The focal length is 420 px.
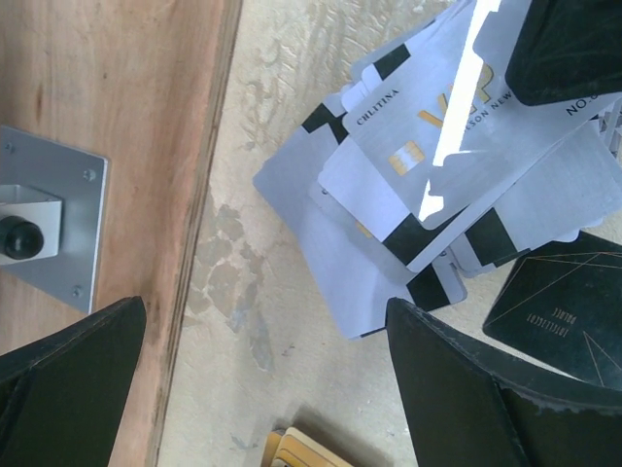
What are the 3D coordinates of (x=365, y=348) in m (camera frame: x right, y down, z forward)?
(0.026, 0.055, 0.202)

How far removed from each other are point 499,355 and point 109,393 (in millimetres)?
101

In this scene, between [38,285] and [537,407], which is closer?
[537,407]

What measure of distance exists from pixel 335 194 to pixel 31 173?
20.8 centimetres

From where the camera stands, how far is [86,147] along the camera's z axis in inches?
9.34

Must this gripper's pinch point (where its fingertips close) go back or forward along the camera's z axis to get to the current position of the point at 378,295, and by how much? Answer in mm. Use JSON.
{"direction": "forward", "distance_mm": 23}

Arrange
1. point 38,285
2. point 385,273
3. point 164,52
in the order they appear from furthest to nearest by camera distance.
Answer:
point 38,285 > point 164,52 > point 385,273

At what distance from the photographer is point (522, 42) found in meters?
0.110

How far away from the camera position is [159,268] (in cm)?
22.8

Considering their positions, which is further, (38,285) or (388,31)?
(38,285)

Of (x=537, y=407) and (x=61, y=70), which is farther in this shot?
(x=61, y=70)

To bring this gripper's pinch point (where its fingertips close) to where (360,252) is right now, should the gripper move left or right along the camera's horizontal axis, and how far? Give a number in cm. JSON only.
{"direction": "right", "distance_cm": 3.6}

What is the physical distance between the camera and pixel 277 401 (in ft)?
0.742

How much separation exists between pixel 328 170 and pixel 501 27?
0.074 meters

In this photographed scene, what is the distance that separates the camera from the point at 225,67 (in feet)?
0.676

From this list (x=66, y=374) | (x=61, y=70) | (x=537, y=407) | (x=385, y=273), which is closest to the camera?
(x=537, y=407)

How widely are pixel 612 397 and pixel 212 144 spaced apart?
7.57 inches

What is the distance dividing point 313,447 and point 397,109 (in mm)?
163

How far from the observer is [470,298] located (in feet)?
0.594

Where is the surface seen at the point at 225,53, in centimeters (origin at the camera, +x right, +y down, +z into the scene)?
(-4.2, -8.9, 20.3)

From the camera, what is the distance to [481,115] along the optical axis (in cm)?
14.5

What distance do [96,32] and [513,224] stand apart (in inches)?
9.07

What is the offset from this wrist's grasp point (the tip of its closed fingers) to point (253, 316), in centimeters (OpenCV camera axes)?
(-1.4, 1.9, 7.7)

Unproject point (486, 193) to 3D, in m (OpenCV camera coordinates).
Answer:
(0.060, -0.014, 0.148)

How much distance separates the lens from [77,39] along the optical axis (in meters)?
0.229

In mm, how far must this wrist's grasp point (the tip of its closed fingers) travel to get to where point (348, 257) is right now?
42

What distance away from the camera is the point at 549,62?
0.109 meters
